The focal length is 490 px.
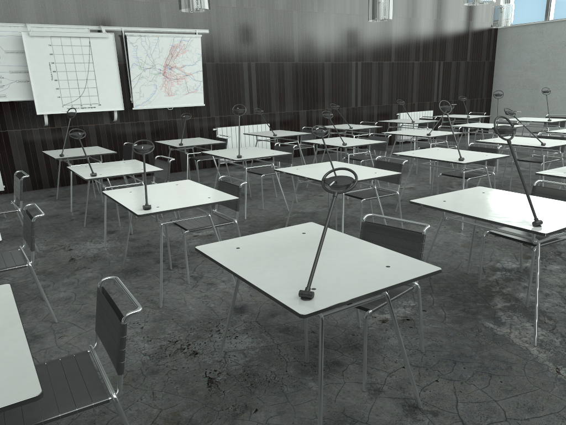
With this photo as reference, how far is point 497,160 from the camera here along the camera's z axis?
24.5ft

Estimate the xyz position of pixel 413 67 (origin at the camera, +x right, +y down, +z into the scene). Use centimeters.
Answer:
(285, -316, 1073)

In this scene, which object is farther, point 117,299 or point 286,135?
point 286,135

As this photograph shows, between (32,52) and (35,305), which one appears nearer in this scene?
(35,305)

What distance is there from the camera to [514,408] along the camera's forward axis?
7.07ft

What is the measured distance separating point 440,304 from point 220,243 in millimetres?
1574

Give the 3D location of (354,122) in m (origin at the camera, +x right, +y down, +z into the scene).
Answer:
(1.48, -1.86, 10.15)

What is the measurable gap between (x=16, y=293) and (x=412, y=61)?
941cm

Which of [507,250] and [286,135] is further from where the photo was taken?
[286,135]

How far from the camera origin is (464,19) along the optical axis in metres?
11.3

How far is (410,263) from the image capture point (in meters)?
2.05

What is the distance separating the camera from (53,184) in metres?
7.27

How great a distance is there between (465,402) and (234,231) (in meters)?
3.00

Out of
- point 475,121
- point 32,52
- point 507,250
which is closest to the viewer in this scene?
point 507,250

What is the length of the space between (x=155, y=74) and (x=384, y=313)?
19.6 feet

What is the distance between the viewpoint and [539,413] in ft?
6.97

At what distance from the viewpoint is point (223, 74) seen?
837 centimetres

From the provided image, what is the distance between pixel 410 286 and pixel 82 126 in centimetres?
630

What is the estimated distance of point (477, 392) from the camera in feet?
7.45

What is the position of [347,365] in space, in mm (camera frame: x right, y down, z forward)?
(331, 784, 2516)

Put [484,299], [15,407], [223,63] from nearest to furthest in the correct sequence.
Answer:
[15,407] < [484,299] < [223,63]

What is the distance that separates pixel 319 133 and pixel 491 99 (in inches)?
393

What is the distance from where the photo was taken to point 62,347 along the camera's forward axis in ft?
9.08
